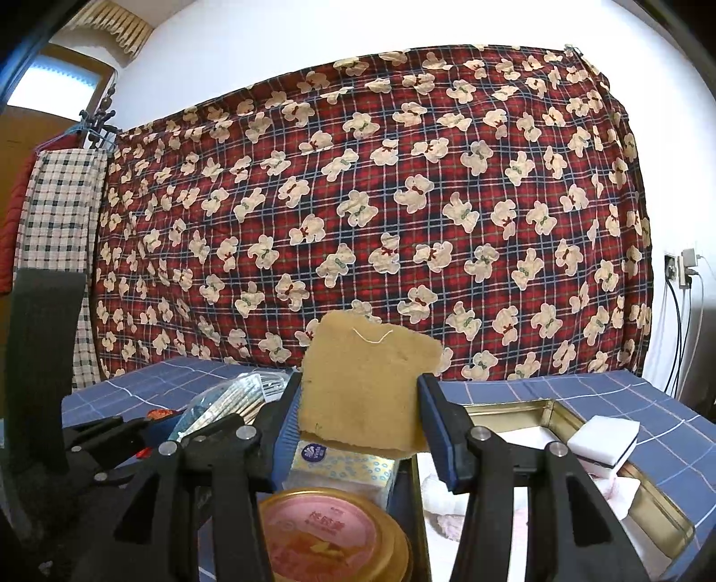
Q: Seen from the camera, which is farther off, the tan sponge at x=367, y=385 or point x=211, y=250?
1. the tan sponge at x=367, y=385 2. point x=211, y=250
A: 2.
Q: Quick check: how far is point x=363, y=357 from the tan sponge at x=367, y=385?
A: 13 mm
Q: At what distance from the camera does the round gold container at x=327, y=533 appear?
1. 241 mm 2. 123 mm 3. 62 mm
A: 2.
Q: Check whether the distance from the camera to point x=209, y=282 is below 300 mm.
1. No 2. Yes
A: 1.
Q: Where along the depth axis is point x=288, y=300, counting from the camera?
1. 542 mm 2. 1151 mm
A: 1.
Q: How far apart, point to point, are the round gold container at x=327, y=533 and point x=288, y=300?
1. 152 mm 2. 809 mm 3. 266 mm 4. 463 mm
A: 4.
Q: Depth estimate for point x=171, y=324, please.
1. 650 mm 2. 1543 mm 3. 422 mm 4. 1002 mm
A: 1.
